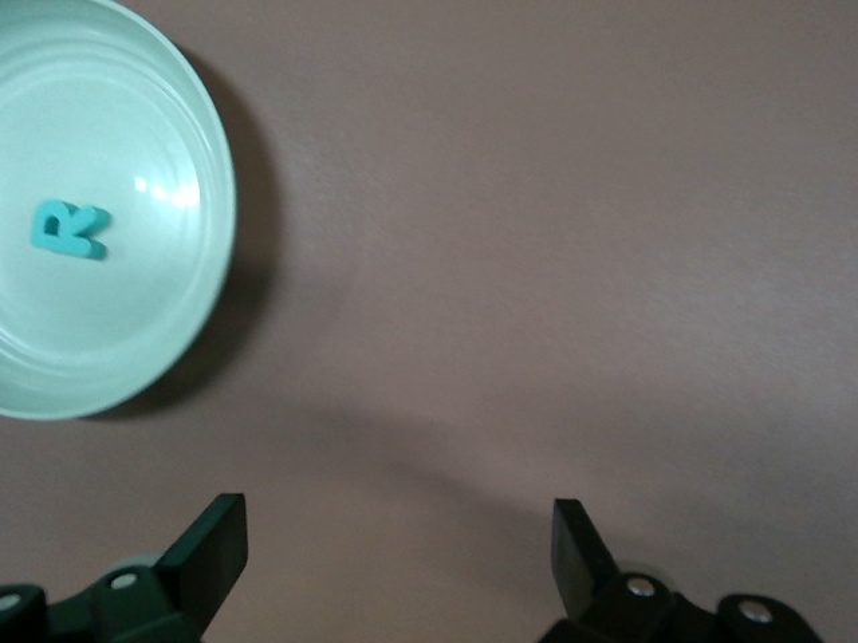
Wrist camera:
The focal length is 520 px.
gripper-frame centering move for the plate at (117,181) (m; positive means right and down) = (-0.146, -0.126)
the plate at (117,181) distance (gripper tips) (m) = 0.218
